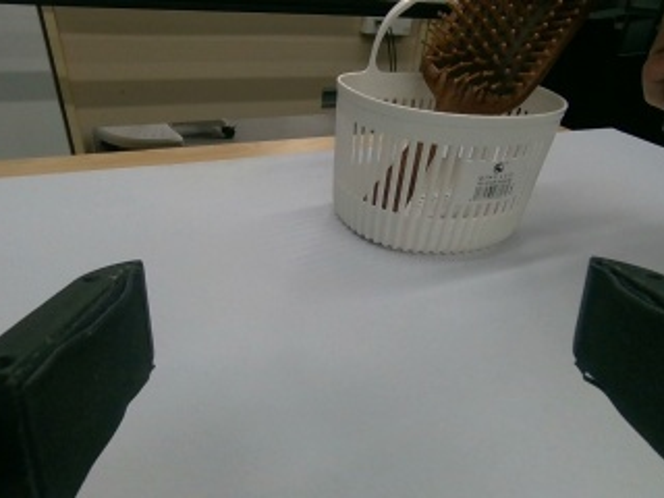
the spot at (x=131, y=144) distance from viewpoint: 1.798 meters
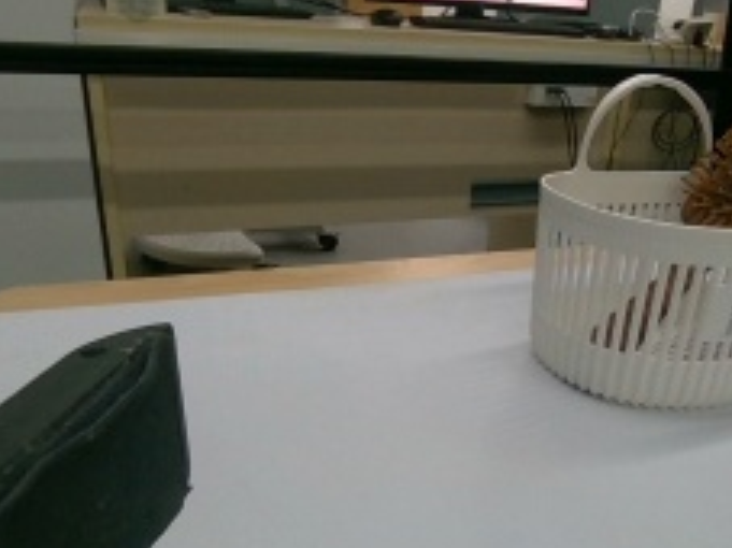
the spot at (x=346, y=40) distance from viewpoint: 1.429 meters
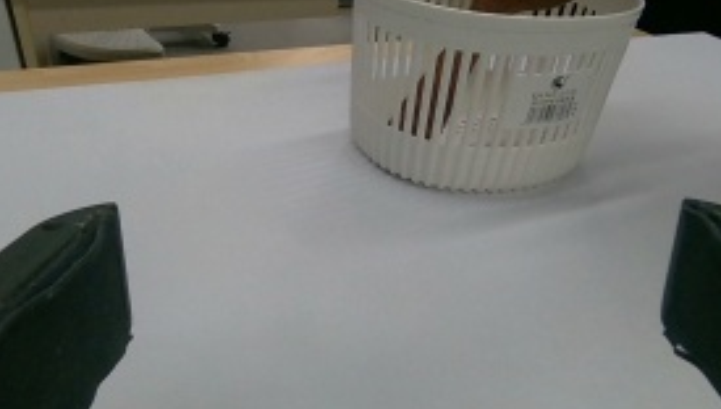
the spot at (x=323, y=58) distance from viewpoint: 0.526 meters
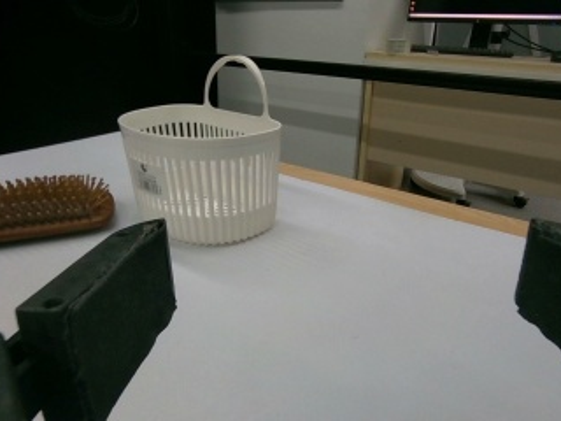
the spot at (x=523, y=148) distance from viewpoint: 1.220 meters
